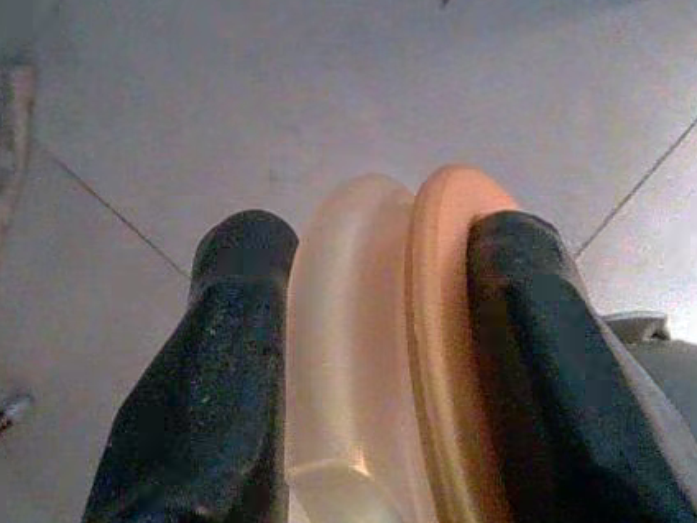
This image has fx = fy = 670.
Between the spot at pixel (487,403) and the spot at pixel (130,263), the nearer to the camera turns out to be the spot at pixel (487,403).
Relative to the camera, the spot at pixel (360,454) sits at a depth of 6.9 cm.
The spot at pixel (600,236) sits 63.0 cm from the camera.
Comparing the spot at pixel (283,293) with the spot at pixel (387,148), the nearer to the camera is the spot at pixel (283,293).
